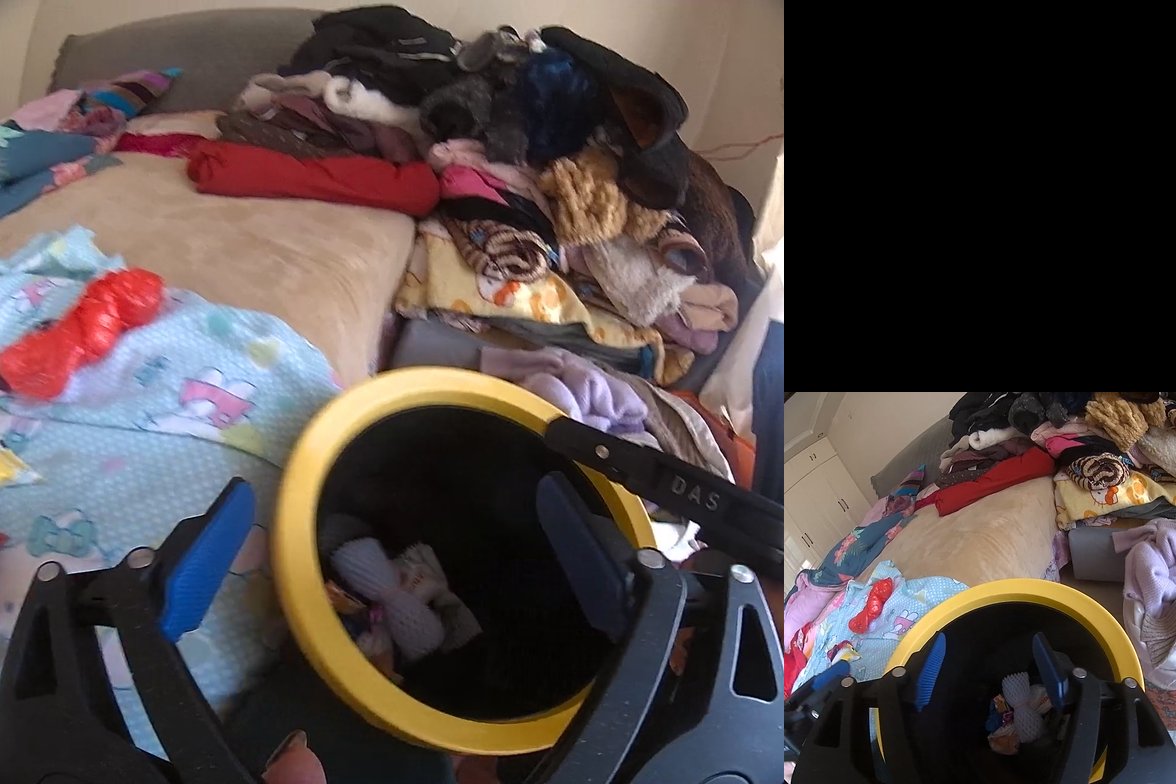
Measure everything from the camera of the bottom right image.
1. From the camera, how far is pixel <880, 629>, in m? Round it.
0.32
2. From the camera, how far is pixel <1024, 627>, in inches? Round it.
9
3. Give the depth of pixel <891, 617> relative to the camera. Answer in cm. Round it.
32
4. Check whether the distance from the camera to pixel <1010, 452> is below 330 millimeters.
No
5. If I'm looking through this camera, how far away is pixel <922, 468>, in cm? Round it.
134
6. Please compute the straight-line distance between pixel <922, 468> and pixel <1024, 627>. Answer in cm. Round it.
168
